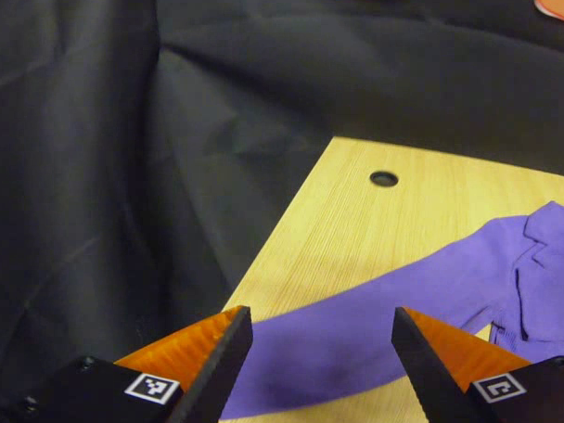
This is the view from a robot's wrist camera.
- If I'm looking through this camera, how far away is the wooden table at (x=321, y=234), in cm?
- 45.8 cm
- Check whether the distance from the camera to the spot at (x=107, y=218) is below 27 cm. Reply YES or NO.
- NO
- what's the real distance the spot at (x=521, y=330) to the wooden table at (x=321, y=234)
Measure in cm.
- 34.2 cm
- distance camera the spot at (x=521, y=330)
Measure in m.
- 0.260 m
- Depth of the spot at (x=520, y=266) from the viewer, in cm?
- 33.9 cm
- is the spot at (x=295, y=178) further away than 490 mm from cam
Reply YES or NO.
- YES
